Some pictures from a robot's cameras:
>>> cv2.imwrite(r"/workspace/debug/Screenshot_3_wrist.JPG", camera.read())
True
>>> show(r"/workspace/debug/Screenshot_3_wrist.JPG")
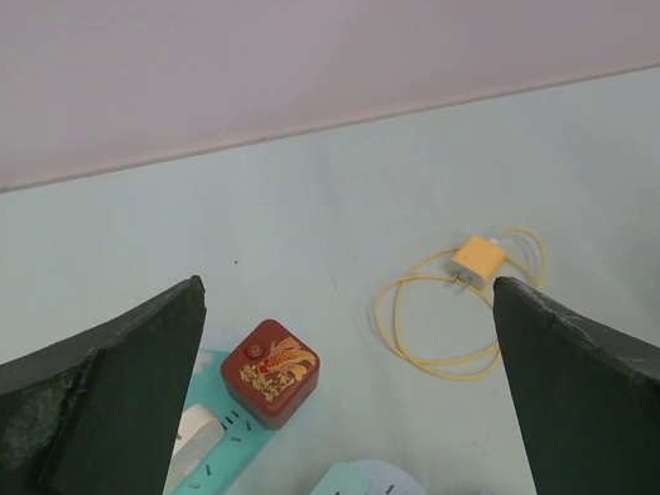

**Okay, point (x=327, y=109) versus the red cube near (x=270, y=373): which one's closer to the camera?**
The red cube near (x=270, y=373) is closer.

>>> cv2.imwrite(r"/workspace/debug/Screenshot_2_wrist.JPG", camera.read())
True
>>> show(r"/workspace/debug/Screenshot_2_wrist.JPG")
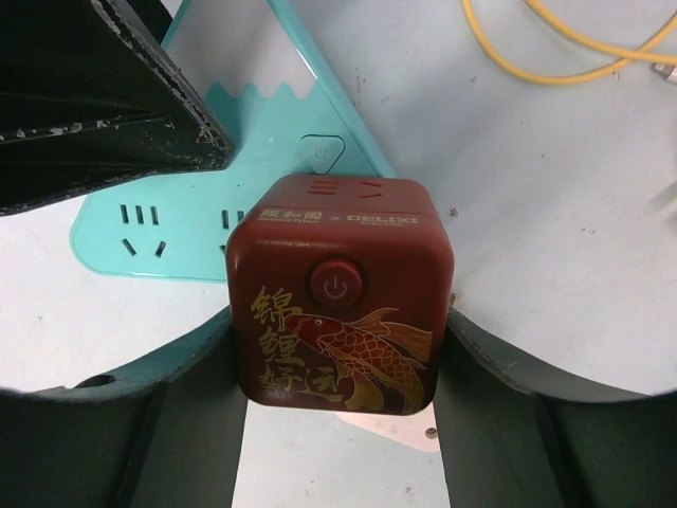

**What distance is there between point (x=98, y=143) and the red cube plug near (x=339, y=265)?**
Approximately 7.3 cm.

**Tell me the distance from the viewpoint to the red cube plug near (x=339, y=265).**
The red cube plug near (x=339, y=265) sits about 9.8 cm away.

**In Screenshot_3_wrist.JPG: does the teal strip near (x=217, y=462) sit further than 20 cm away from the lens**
Yes.

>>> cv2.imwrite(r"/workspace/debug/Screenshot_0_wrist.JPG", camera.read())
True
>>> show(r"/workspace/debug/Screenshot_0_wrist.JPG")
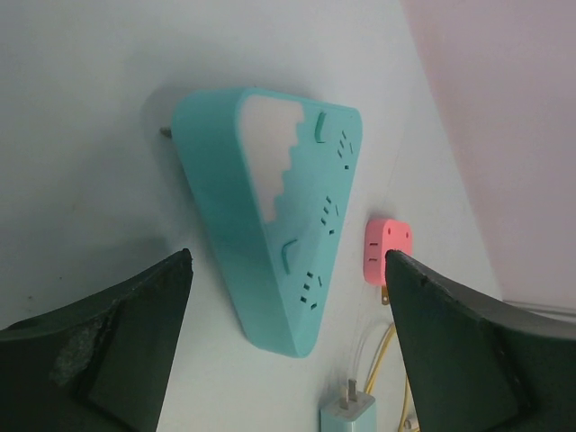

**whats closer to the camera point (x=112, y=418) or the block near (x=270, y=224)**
Should be point (x=112, y=418).

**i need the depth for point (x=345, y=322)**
About 27.1 cm.

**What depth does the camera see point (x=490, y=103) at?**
It's about 43.3 cm away.

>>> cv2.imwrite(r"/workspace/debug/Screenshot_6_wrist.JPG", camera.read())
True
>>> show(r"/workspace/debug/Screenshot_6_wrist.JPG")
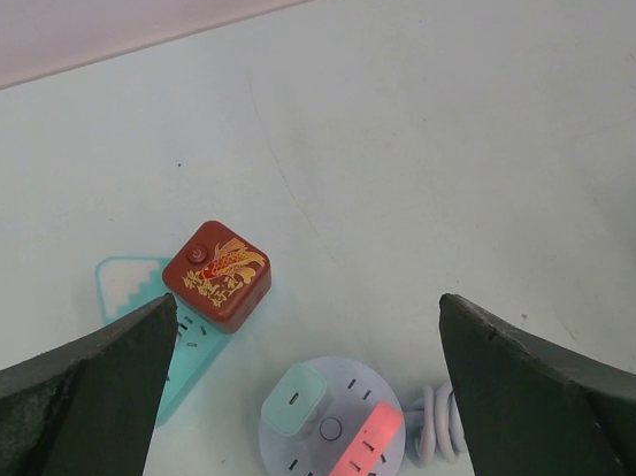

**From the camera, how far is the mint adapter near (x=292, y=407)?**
About 26.9 cm from the camera.

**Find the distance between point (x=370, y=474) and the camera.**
Its depth is about 28.3 cm.

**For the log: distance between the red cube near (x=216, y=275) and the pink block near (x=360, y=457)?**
Around 14.2 cm, point to point.

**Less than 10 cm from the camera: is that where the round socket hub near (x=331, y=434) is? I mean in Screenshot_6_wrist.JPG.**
No.

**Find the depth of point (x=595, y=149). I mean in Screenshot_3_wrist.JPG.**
Roughly 61.1 cm from the viewpoint.

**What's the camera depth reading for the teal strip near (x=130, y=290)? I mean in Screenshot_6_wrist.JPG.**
I'd say 34.5 cm.

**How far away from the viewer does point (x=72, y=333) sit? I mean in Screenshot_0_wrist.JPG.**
7.1 cm from the camera.

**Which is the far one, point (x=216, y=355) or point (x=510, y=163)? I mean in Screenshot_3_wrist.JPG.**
Point (x=510, y=163), by depth.

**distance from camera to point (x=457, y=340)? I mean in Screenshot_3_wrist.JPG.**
About 45.8 cm from the camera.

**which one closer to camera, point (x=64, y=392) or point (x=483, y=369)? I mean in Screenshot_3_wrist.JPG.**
Pretty sure it's point (x=64, y=392).

